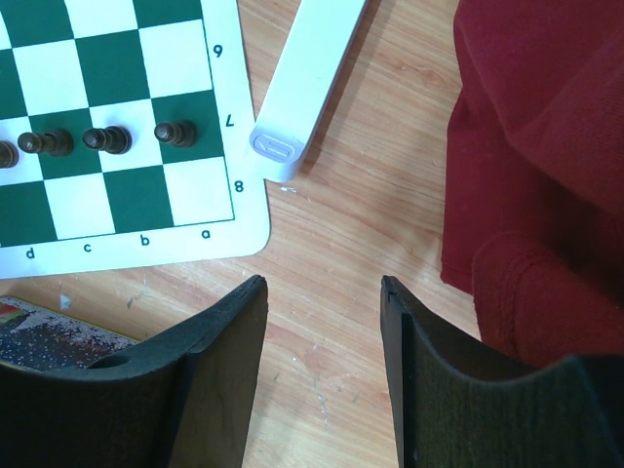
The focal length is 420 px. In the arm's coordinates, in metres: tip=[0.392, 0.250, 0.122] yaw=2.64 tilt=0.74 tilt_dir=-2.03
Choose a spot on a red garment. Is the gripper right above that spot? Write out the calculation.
Red garment: pixel (554, 224)
Where the gripper would land: (336, 243)
Gap right in the picture ≈ 0.103 m
Gap up in the picture ≈ 0.016 m
Picture right, in the arm's axes = (cos(yaw), sin(yaw)) = (cos(2.64), sin(2.64)) = (-0.877, 0.481)
Picture up, in the arm's axes = (-sin(yaw), cos(yaw)) = (-0.481, -0.877)
Move = gap right * picture right + gap up * picture up = 0.103 * (-0.877, 0.481) + 0.016 * (-0.481, -0.877) = (-0.098, 0.036) m
New position = tip + move = (0.392, 0.250) + (-0.098, 0.036) = (0.294, 0.286) m
Distance to move = sqrt((-0.098)^2 + 0.036^2) = 0.104 m
Lined up (within 0.02 m)? 0.104 >= 0.02, so no
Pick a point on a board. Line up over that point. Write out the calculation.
Board: pixel (74, 65)
Where the gripper would land: (336, 243)
Gap right in the picture ≈ -0.147 m
Gap up in the picture ≈ 0.100 m
Picture right, in the arm's axes = (cos(yaw), sin(yaw)) = (cos(2.64), sin(2.64)) = (-0.877, 0.481)
Picture up, in the arm's axes = (-sin(yaw), cos(yaw)) = (-0.481, -0.877)
Move = gap right * picture right + gap up * picture up = -0.147 * (-0.877, 0.481) + 0.100 * (-0.481, -0.877) = (0.081, -0.158) m
New position = tip + move = (0.392, 0.250) + (0.081, -0.158) = (0.473, 0.092) m
Distance to move = sqrt(0.081^2 + (-0.158)^2) = 0.178 m
Lined up before moving (within 0.02 m)? 0.178 >= 0.02, so no
